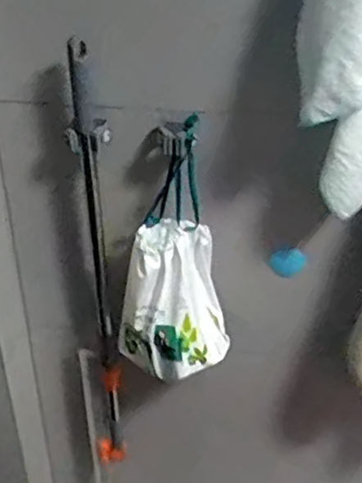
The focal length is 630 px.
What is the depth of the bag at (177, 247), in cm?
84.9
